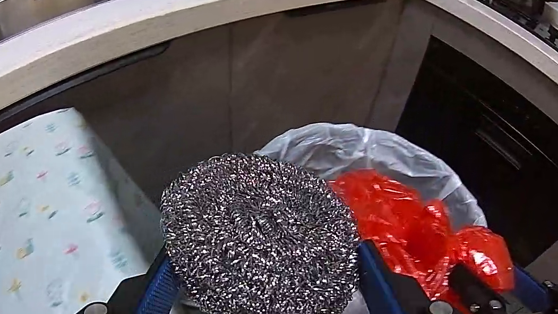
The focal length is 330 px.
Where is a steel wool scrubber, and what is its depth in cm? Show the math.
Pixel: (260, 239)
Endpoints: (165, 243), (356, 248)
Size in pixels = sqrt((356 - 165)^2 + (248 - 243)^2) = 191 px
Physical size: about 6.7 cm
Depth = focal length * physical size / size in pixels = 330 * 6.7 / 191 = 11.6 cm
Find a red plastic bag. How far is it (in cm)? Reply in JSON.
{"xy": [413, 237], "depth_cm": 16.4}
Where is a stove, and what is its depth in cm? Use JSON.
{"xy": [525, 9], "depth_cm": 63.2}
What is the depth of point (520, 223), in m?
0.68
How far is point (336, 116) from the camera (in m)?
0.85
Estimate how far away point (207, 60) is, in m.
0.48
